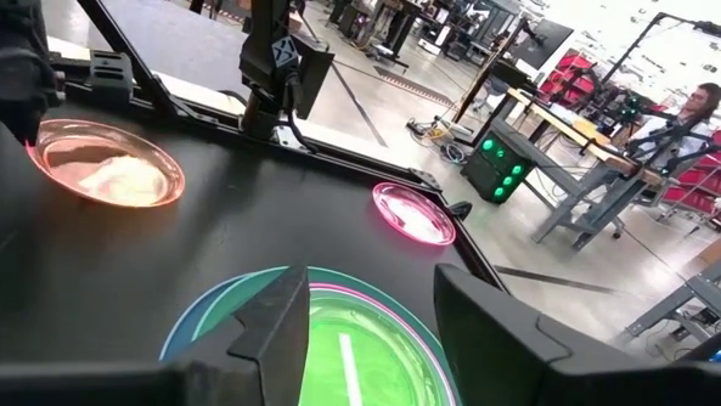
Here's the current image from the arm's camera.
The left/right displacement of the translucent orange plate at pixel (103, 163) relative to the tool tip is 0.259 m left.
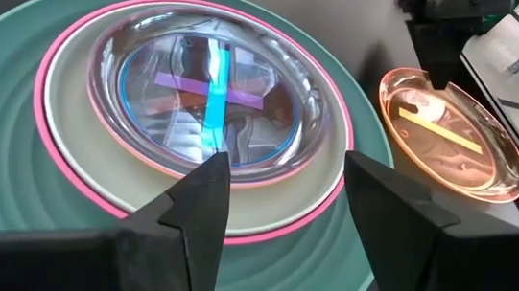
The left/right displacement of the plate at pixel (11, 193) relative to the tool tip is 0.118 m left.
